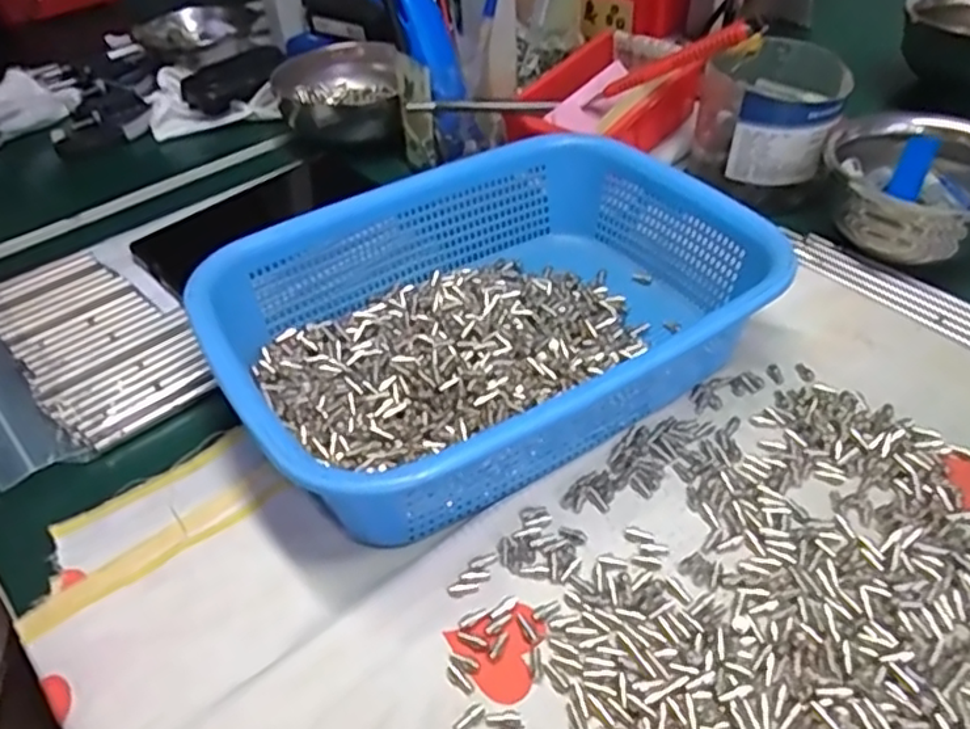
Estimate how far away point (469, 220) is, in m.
0.364
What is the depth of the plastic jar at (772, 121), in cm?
54.1
